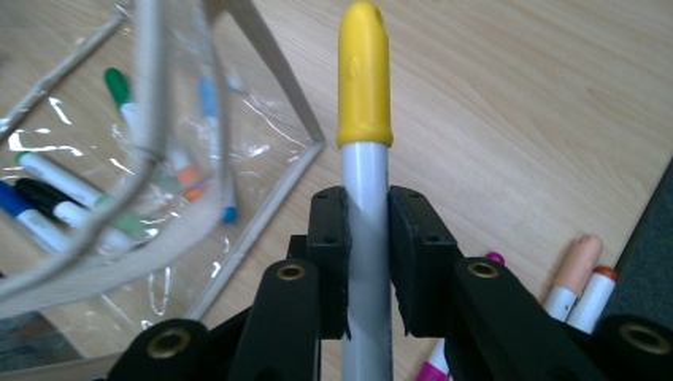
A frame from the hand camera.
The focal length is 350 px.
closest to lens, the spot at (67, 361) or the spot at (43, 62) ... spot at (67, 361)
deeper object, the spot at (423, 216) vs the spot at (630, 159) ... spot at (630, 159)
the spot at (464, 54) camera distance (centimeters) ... 30.7
